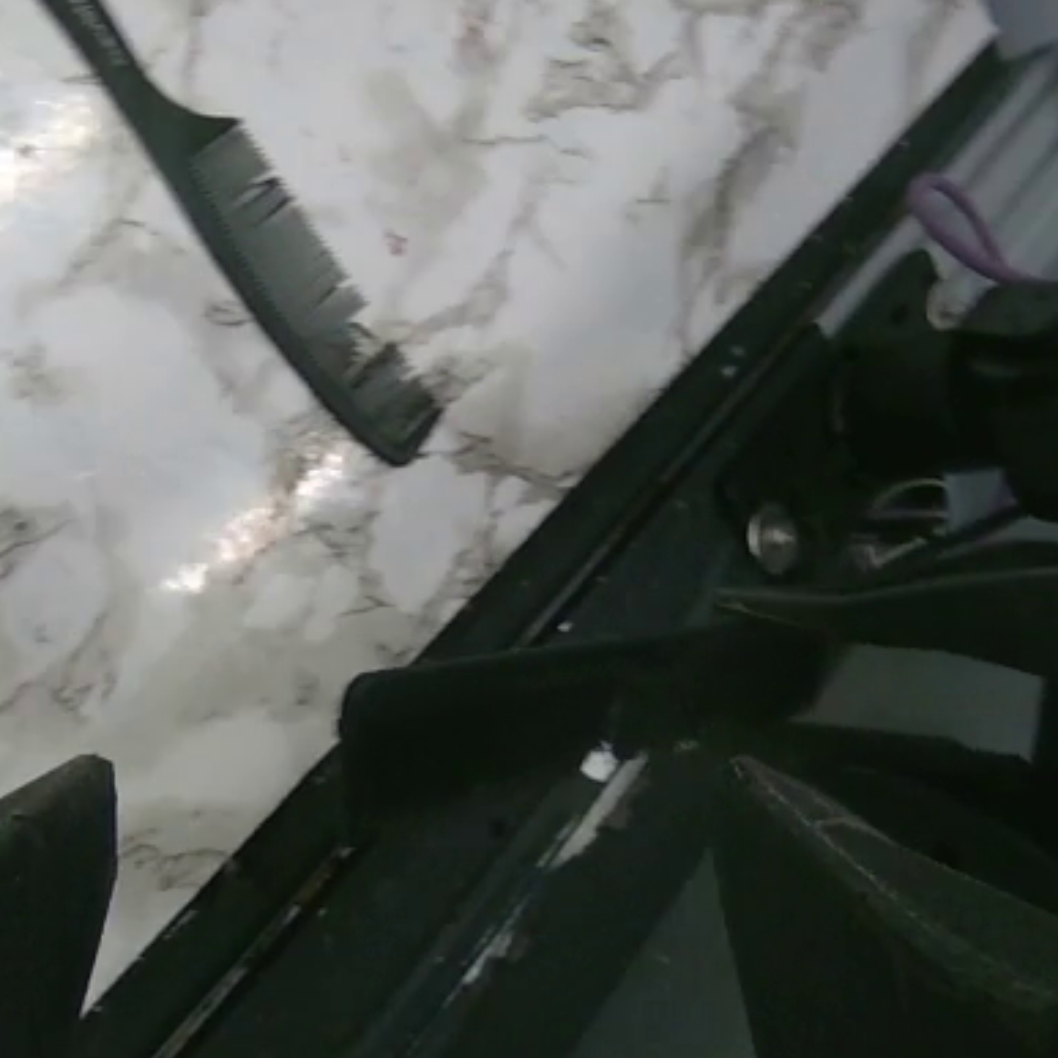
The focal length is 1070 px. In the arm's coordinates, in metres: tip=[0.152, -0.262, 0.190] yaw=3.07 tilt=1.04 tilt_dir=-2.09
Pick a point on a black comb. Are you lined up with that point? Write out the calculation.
Black comb: pixel (222, 179)
Spot straight below the gripper: (51, 716)
Gap right in the picture ~ 0.047 m
Gap up in the picture ~ 0.159 m
Picture right, in the arm's axes = (cos(yaw), sin(yaw)) = (cos(3.07), sin(3.07)) = (-0.997, 0.072)
Picture up, in the arm's axes = (-sin(yaw), cos(yaw)) = (-0.072, -0.997)
Move = gap right * picture right + gap up * picture up = 0.047 * (-0.997, 0.072) + 0.159 * (-0.072, -0.997) = (-0.058, -0.155) m
Goal = tip + move = (0.152, -0.262) + (-0.058, -0.155) = (0.094, -0.417) m
Length of the move = sqrt((-0.058)**2 + (-0.155)**2) = 0.165 m
Lined up (within 0.02 m)? 0.165 >= 0.02, so no
